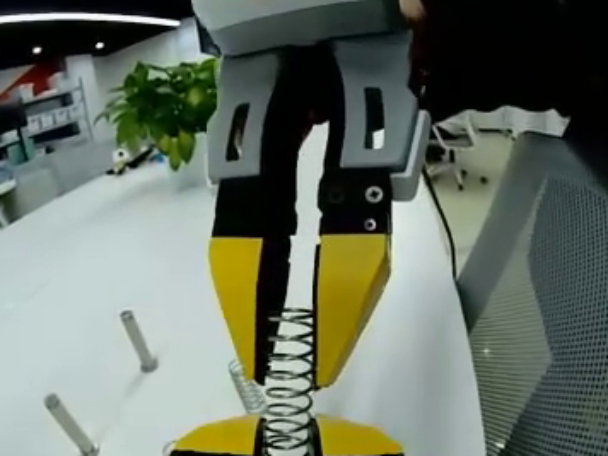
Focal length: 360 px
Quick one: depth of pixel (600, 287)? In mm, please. 163 millimeters
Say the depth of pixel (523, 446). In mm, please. 169 millimeters
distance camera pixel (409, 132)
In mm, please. 114 millimeters
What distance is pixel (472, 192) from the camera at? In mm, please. 2913 millimeters
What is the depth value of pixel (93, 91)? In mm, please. 5645 millimeters
